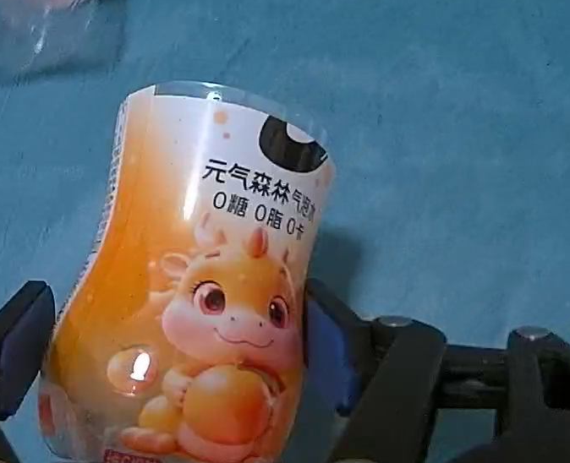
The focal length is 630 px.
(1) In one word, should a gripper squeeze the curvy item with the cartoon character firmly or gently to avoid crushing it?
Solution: Gently
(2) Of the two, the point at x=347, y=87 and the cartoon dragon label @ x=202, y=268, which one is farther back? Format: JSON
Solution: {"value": "point at x=347, y=87"}
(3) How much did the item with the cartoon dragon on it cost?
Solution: Can't tell from the photo.
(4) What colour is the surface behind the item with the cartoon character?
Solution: The surface is blue.
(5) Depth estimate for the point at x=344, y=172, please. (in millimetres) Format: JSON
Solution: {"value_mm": 221}
